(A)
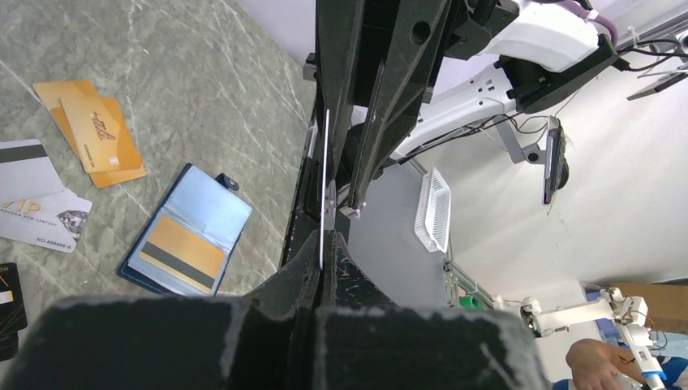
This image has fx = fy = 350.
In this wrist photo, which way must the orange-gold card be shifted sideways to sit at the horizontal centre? right
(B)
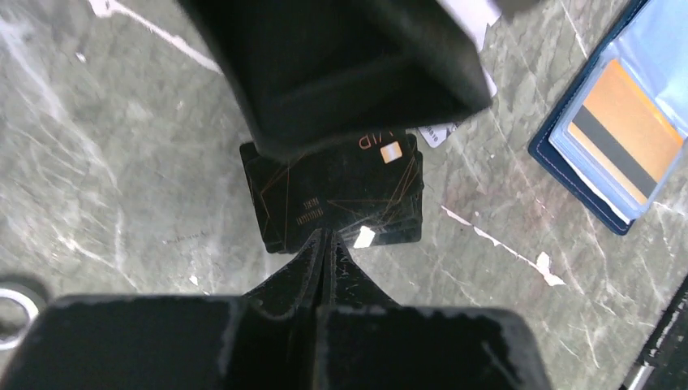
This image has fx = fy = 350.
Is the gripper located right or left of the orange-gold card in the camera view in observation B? left
